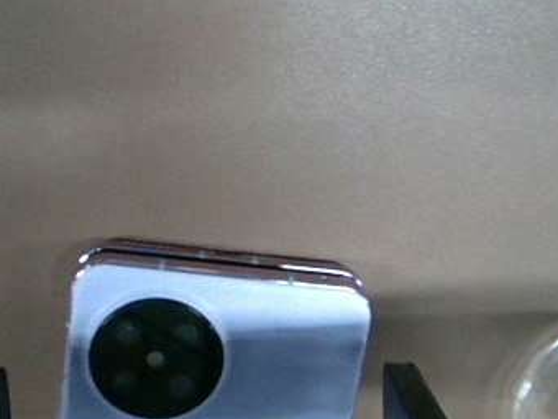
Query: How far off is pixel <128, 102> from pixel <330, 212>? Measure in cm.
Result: around 6.0 centimeters
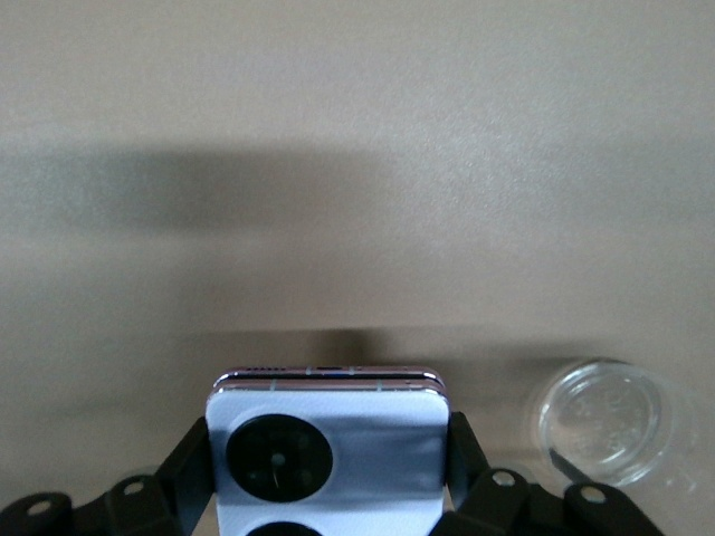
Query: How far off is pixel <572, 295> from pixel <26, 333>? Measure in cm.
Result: around 22.9 centimeters
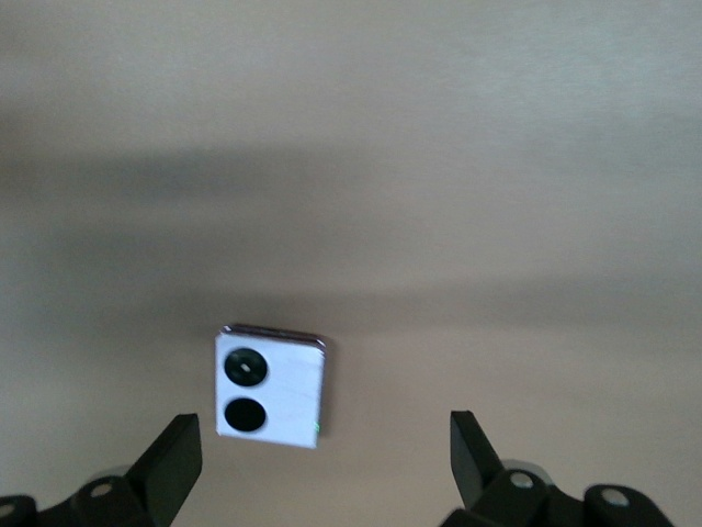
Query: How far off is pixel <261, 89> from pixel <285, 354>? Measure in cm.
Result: around 16.5 centimeters
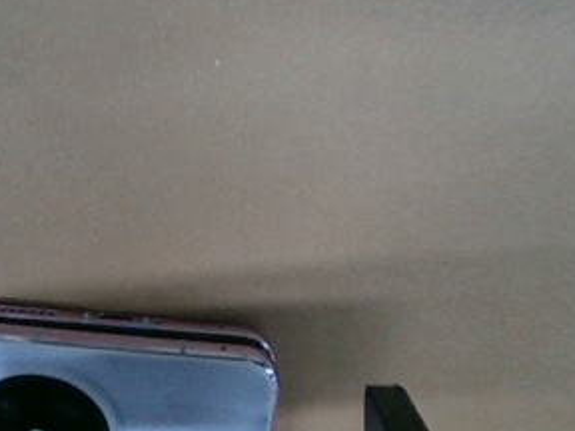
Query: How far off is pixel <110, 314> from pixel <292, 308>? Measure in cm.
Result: around 4.1 centimeters
